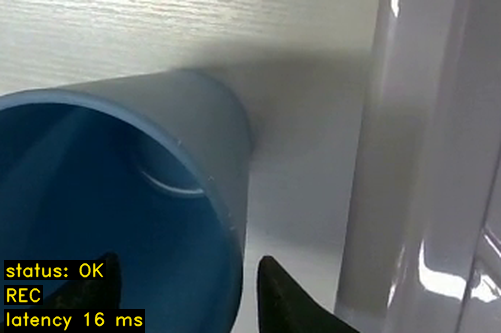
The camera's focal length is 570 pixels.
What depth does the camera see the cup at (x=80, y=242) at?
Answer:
About 0.206 meters.
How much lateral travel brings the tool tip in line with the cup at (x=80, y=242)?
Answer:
0.041 meters to the left.
